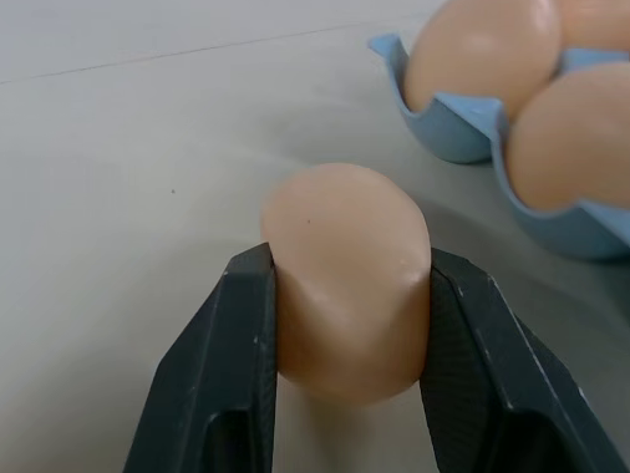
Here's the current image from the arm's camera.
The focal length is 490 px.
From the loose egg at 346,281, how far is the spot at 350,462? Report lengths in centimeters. ~3.3cm
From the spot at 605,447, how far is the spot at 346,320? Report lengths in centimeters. ~3.9cm
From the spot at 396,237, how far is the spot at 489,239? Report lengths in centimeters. ~6.1cm
